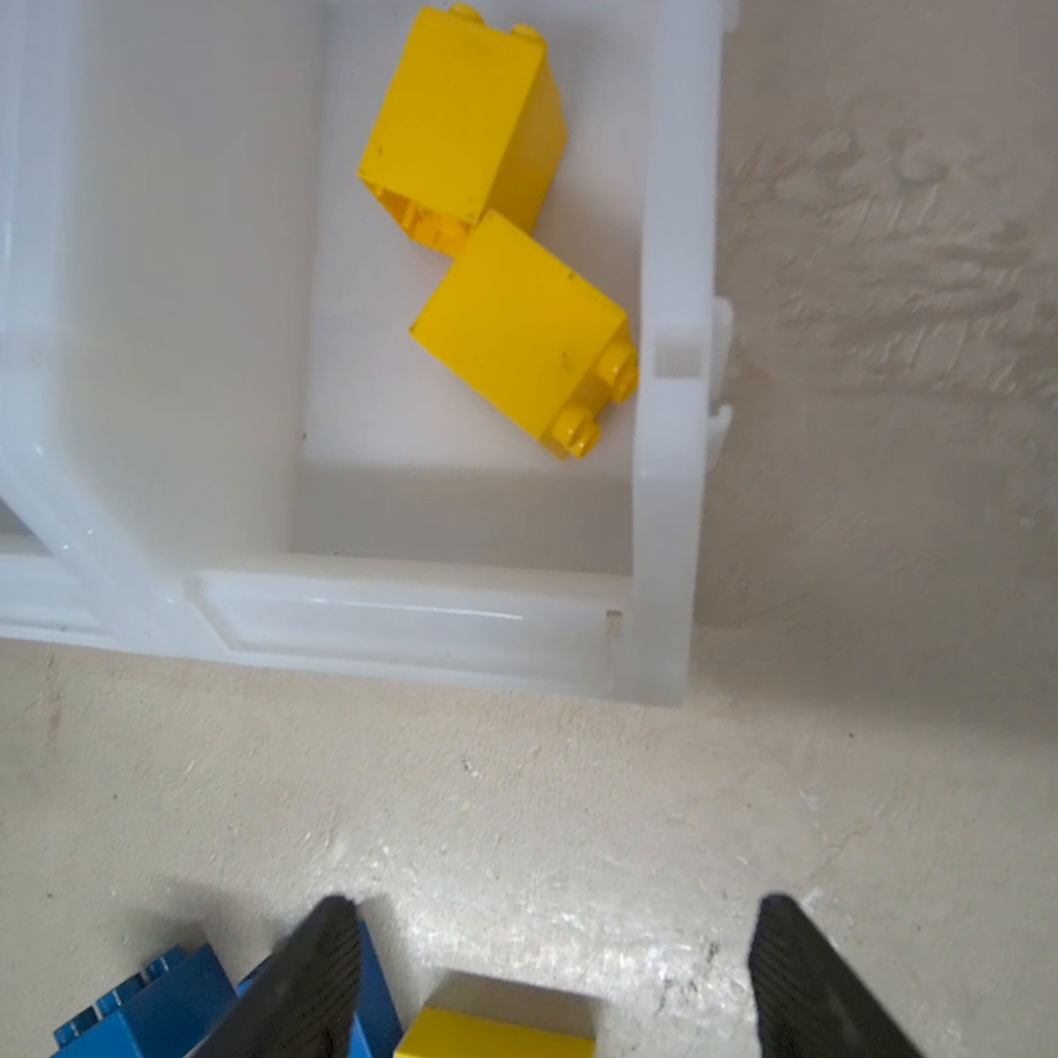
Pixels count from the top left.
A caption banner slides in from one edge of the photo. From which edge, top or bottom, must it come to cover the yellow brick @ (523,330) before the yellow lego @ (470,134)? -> bottom
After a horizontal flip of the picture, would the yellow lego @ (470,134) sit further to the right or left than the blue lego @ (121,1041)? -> left
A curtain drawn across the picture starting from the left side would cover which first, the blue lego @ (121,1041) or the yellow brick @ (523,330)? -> the blue lego
